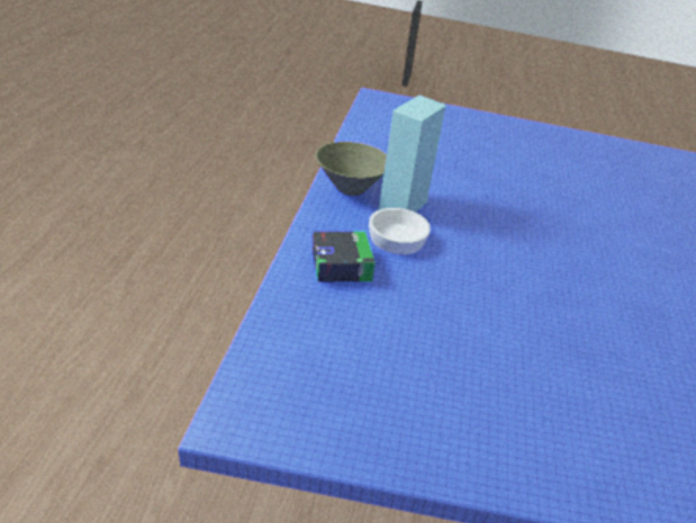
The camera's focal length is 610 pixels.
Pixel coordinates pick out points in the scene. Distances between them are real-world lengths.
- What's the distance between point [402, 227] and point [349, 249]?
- 13.6 cm
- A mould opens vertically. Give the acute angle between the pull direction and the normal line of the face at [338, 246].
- 0 degrees
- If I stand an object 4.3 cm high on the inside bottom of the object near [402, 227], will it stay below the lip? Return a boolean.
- False
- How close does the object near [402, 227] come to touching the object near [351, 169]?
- 5.4 cm
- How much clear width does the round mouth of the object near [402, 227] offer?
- 7.9 cm
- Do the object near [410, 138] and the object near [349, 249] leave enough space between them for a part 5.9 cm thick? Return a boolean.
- True
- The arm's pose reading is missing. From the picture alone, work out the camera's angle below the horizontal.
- 36 degrees
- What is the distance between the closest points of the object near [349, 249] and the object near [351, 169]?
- 10.9 cm
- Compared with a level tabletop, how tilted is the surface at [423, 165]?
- 90 degrees
